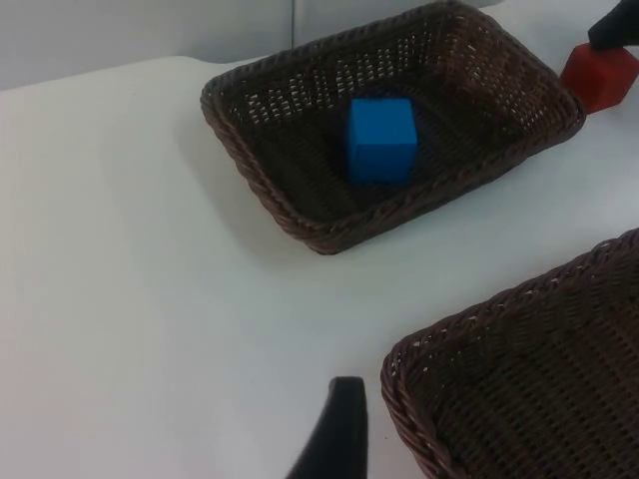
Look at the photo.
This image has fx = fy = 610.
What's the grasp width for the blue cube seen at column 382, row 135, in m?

0.05 m.

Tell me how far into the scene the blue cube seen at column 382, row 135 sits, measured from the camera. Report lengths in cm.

49 cm.

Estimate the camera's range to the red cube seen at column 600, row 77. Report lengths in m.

0.59 m.

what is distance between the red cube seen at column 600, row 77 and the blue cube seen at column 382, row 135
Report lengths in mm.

249 mm.

